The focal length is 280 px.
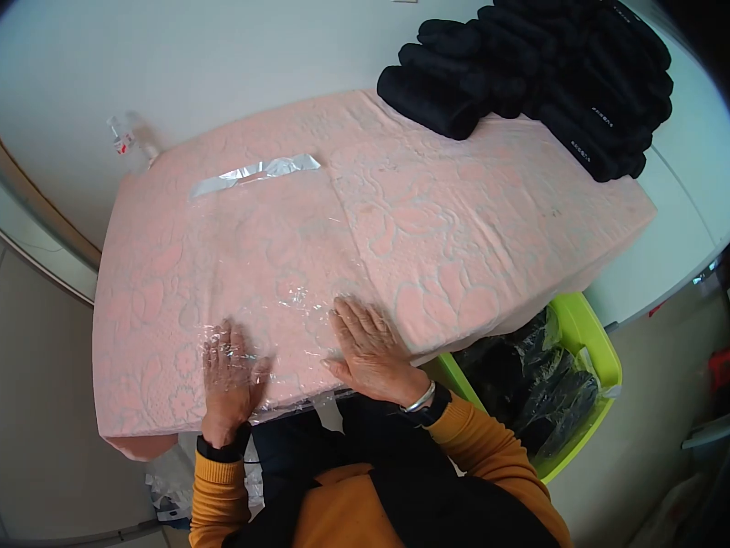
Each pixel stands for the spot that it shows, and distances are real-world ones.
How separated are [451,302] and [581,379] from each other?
62.4cm

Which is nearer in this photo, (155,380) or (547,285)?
(155,380)

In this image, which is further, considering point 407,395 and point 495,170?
point 495,170

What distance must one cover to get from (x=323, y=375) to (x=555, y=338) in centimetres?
76.4

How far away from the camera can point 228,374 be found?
33.6 cm

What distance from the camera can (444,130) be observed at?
24.25 inches

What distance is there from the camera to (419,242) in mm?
483

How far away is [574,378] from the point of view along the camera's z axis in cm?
63.3

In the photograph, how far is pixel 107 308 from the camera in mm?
399

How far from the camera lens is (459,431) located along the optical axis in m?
0.314

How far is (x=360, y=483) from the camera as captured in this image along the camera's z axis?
0.271 m

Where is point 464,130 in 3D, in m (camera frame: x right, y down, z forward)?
(0.259, -0.361, 0.610)

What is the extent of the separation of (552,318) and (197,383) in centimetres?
93.8

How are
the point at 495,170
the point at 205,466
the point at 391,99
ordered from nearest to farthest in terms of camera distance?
the point at 205,466 < the point at 495,170 < the point at 391,99

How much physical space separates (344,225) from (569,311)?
876 millimetres

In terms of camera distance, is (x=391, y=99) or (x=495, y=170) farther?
(x=391, y=99)

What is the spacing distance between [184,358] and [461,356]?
632 mm

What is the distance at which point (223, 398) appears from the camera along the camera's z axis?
1.022 ft

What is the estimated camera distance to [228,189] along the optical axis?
49.1cm

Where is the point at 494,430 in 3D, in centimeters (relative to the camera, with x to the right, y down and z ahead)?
(18.3, 20.8, 31.1)

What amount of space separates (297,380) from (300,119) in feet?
2.170

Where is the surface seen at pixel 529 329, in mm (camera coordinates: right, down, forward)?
(486, 153, 708)

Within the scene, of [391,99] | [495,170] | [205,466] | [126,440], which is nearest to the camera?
[205,466]
